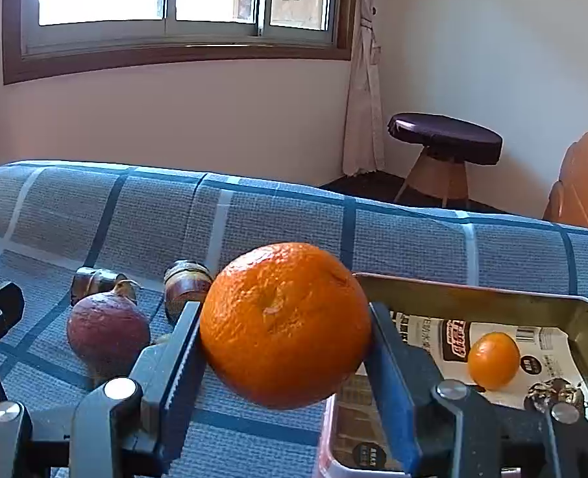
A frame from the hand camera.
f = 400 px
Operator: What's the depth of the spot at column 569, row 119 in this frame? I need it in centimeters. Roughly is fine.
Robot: 179 cm or so.
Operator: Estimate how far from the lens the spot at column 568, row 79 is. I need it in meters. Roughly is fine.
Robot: Maybe 1.71 m.
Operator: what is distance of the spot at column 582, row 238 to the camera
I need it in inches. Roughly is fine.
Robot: About 12 in.
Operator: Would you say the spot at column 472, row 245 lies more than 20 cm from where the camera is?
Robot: yes
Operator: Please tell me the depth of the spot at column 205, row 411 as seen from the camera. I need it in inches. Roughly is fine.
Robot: The spot at column 205, row 411 sits about 8 in away.
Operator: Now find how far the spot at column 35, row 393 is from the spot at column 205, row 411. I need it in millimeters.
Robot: Looks like 106 mm.
